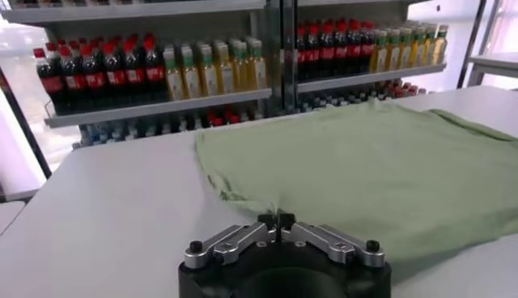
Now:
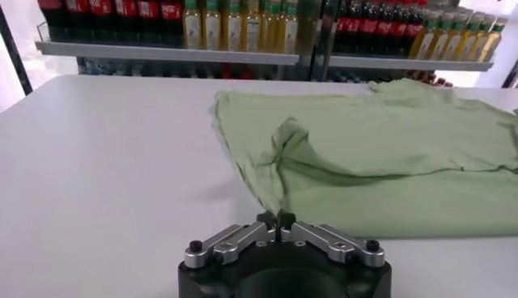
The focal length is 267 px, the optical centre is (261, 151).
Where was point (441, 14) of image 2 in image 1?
[389, 31]
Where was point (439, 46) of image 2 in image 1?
[394, 58]
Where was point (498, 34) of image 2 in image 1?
[444, 39]
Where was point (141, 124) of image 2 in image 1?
[142, 178]
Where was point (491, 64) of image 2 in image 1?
[445, 64]
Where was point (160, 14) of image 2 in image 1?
[146, 77]
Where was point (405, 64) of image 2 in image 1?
[367, 78]
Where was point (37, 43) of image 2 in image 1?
[46, 119]
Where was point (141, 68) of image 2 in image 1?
[135, 123]
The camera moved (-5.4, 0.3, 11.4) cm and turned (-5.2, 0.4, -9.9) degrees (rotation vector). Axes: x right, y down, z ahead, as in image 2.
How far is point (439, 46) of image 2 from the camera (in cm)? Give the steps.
Same point in image 1: (394, 58)
Lens distortion: small
Without the rotation = (394, 58) rotated by (5.2, -0.4, 9.9) degrees = (412, 56)
Parallax in x = 412 − 439 = -27 px
Pixels from centre = 412 − 261 = 151 px
Depth = (focal length × move right − pixels from centre × move ahead) ÷ parallax = (267 × (-5.4) − 151 × 11.4) ÷ (-27) = (-1441.8 − 1721.4) ÷ (-27) = -3163.2 ÷ (-27) = 117.2 cm
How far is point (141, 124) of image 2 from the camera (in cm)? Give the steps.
Same point in image 1: (142, 178)
Lens distortion: small
Without the rotation = (142, 178) rotated by (5.2, -0.4, 9.9) degrees = (139, 133)
Parallax in y = 133 − 124 = 9 px, too small to triangulate
Estimated depth ≈ 35.4 cm
